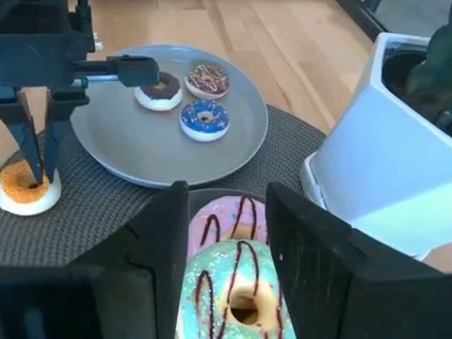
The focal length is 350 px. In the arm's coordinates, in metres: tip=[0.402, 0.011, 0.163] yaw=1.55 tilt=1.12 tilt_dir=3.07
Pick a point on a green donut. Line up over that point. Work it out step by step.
Green donut: pixel (228, 287)
Going straight down, the gripper lands at: (196, 317)
Error right in the image ≈ 0.019 m
Error up in the image ≈ 0.017 m
Image right, in the arm's axes = (cos(yaw), sin(yaw)) = (cos(1.55), sin(1.55)) = (0.021, 1.000)
Image up, in the arm's axes = (-sin(yaw), cos(yaw)) = (-1.000, 0.021)
Move = error right × image right + error up × image up = 0.019 × (0.021, 1.000) + 0.017 × (-1.000, 0.021) = (-0.017, 0.019) m
Target = tip + move = (0.402, 0.011) + (-0.017, 0.019) = (0.385, 0.030) m
Distance to move = √((-0.017)² + 0.019²) = 0.025 m
Lined up before the move (within 0.02 m)? 0.025 ≥ 0.02, so no
